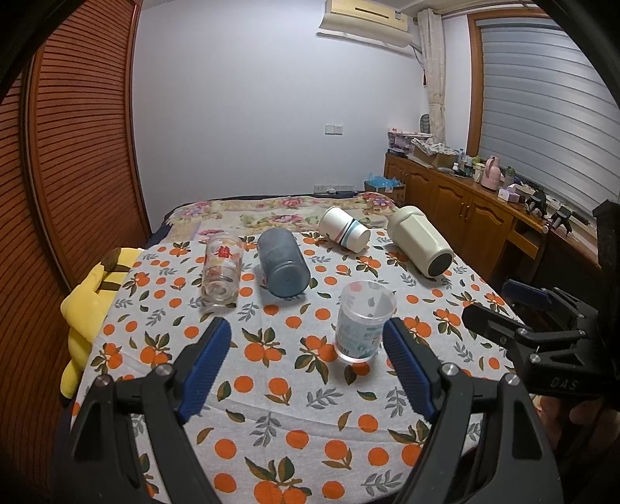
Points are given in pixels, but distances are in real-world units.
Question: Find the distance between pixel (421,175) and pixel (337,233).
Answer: 67.8in

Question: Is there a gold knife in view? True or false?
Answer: False

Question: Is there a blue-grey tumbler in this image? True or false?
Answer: True

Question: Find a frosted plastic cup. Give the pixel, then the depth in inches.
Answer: (362,322), 8.5in

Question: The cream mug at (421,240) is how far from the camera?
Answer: 15.2in

